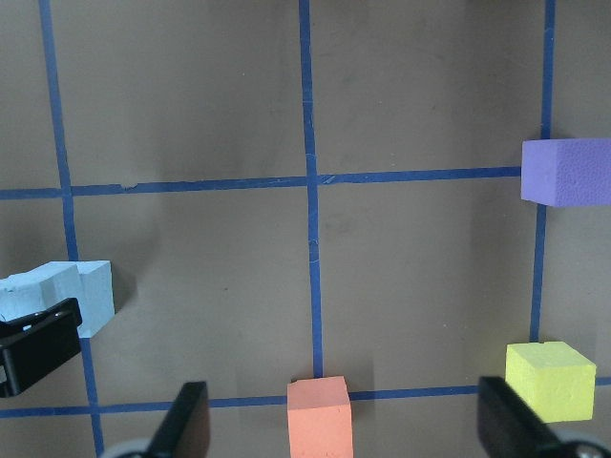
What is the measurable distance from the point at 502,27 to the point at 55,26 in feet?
1.392

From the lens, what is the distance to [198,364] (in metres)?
0.474

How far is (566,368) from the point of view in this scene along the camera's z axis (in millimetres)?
424

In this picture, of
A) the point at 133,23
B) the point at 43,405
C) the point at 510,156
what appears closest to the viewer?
the point at 133,23

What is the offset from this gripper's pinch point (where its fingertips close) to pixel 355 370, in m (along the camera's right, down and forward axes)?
(0.037, 0.098, 0.322)

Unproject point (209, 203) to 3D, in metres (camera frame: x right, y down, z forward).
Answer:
(-0.102, -0.022, 0.445)

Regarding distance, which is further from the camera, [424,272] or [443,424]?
[443,424]

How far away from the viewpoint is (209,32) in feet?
1.367

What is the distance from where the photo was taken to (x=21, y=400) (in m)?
0.475

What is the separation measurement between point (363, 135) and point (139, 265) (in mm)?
263

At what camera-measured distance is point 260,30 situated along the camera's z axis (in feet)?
1.371

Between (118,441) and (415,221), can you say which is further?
(118,441)

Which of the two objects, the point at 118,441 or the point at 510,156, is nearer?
the point at 510,156

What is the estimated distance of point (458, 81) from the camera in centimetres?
43.2

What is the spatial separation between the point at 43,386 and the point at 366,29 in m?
0.500

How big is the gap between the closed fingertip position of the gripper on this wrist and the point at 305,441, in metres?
0.305

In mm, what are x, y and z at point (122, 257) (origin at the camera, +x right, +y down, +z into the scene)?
(-193, 32, 451)

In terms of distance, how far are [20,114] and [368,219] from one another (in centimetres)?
35.6

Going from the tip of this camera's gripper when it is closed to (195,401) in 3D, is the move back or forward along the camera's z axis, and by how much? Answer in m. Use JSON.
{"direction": "back", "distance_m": 0.030}

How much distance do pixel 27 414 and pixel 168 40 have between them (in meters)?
0.424

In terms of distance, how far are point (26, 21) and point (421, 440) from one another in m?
0.591

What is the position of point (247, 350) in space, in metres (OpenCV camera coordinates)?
(-0.068, 0.134, 0.473)

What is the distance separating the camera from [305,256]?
45.8 cm

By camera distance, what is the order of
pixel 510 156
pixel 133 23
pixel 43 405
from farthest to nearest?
pixel 43 405 → pixel 510 156 → pixel 133 23

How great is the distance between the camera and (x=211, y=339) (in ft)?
1.540

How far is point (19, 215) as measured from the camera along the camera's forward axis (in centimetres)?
44.0

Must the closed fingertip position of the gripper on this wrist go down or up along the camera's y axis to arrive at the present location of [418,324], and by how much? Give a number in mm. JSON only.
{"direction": "down", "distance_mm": 46}
